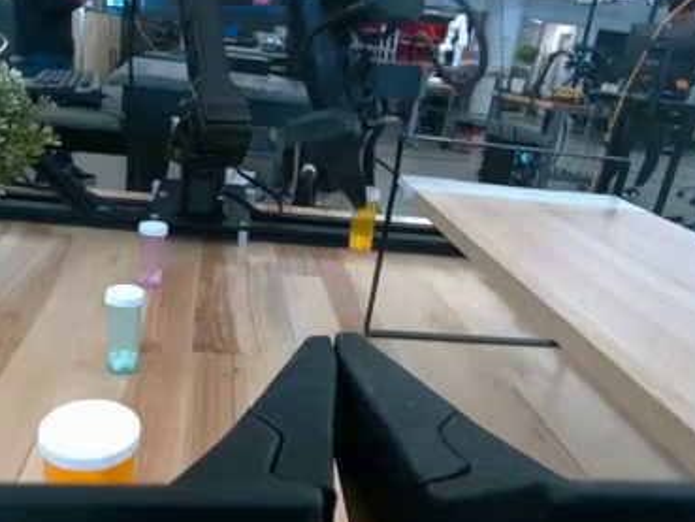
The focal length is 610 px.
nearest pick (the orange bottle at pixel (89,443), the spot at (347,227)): The orange bottle at pixel (89,443)
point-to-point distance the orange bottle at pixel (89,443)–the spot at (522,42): 4.567 m
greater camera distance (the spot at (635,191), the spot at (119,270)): The spot at (635,191)
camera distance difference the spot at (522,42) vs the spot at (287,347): 3.827 m
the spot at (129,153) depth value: 1.050 m
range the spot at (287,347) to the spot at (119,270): 0.212 m
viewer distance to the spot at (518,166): 4.271 m
